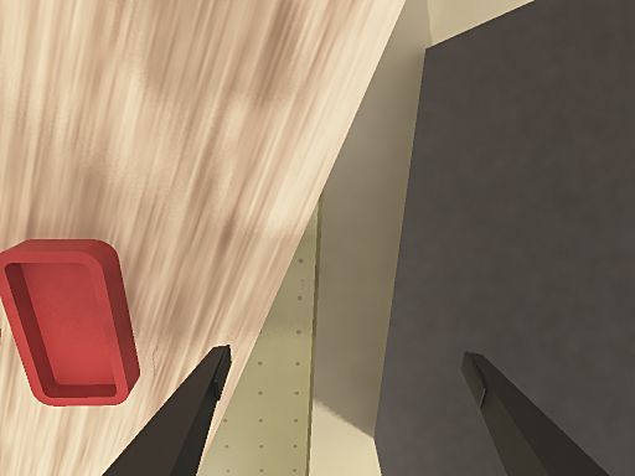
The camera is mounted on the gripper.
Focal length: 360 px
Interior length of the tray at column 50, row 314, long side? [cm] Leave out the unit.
6.6
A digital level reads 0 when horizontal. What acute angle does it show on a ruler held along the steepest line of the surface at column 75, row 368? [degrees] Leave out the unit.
0
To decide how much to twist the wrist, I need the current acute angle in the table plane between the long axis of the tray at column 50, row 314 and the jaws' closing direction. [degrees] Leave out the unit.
90
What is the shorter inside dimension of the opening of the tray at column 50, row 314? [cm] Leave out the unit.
3.2
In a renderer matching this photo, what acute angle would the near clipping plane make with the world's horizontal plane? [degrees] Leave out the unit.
21
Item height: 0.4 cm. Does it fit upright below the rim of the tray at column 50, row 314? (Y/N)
Y
